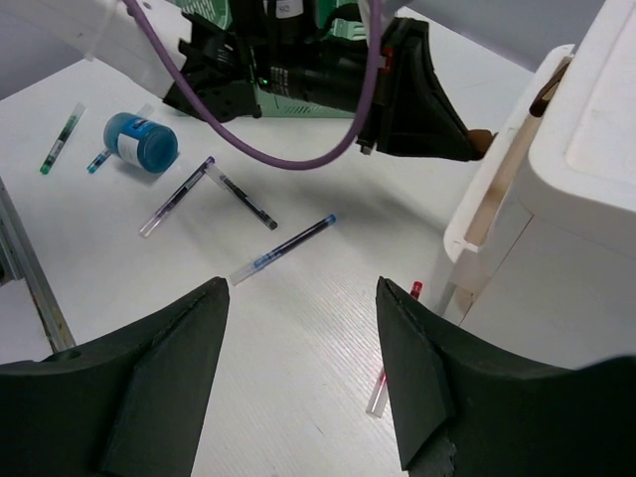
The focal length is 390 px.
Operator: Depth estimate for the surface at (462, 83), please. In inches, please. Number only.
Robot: 22.3
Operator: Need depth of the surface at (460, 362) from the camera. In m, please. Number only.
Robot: 0.073
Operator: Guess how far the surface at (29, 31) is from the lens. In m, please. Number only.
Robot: 0.667
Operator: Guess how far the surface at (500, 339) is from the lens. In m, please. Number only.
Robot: 0.324
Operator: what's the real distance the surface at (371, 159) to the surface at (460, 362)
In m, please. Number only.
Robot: 0.462
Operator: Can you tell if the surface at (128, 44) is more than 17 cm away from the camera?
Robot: yes
